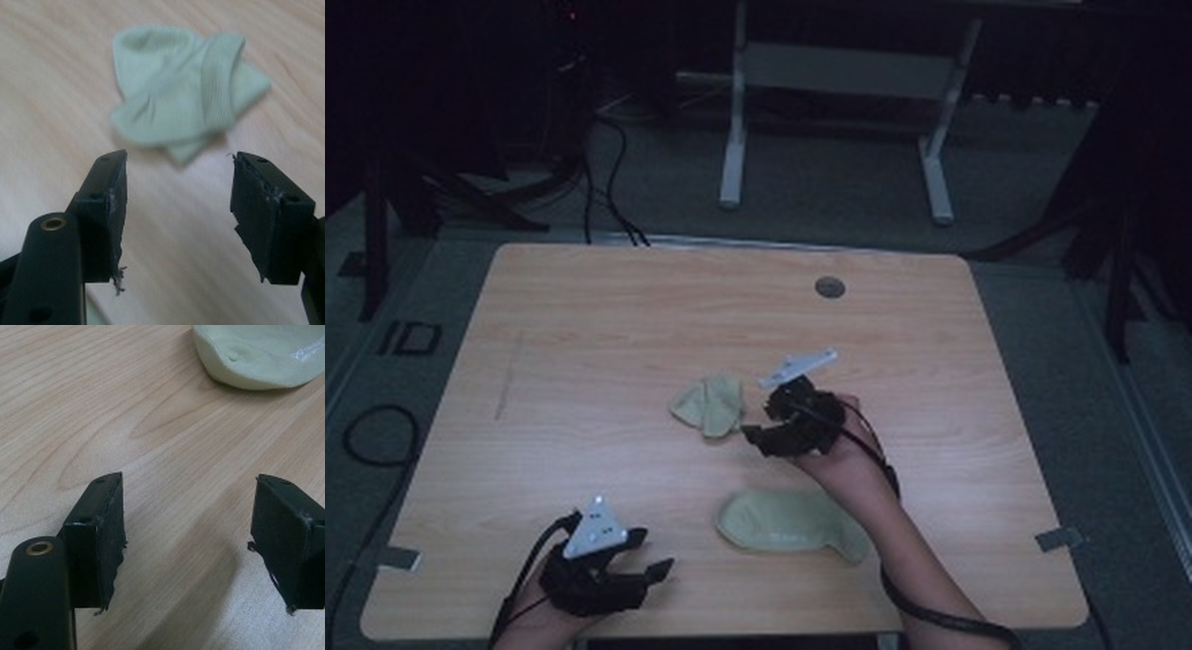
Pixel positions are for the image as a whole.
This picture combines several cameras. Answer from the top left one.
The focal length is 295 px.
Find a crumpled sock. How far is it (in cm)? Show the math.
Location: (183, 91)
Endpoints: (121, 94), (259, 96)
Size in the image = sqrt((259 - 121)^2 + (96 - 94)^2) = 138 px
Actual size: about 9.0 cm
Depth = focal length * actual size / size in the image = 295 * 9.0 / 138 = 19.2 cm
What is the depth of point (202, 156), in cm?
17.6
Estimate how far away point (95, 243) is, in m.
0.078
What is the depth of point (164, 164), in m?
0.175
